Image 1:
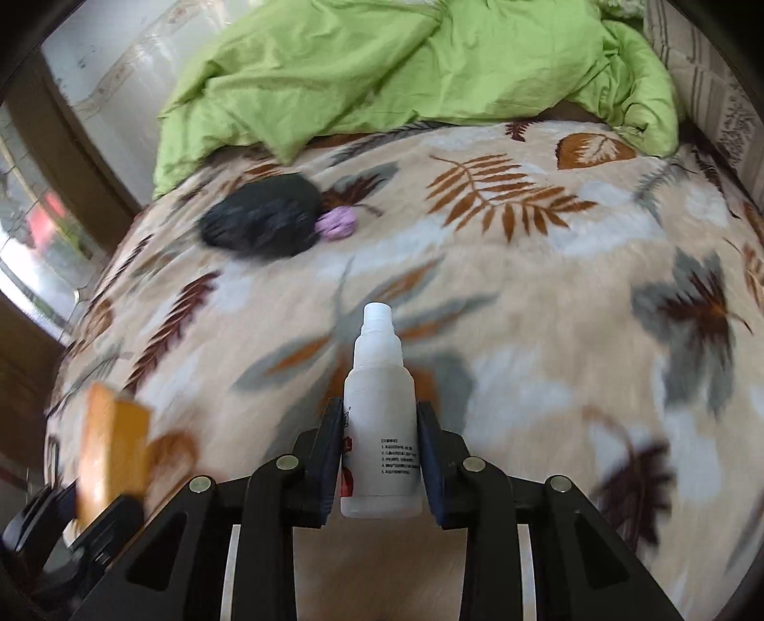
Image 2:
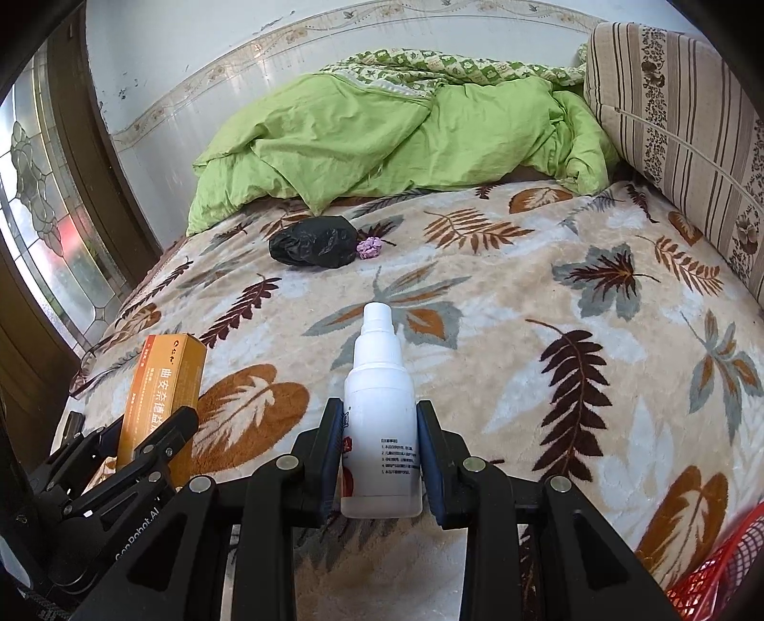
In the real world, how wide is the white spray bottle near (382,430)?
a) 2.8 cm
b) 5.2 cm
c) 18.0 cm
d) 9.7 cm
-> a) 2.8 cm
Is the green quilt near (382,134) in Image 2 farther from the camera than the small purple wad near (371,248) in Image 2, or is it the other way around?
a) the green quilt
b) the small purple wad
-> a) the green quilt
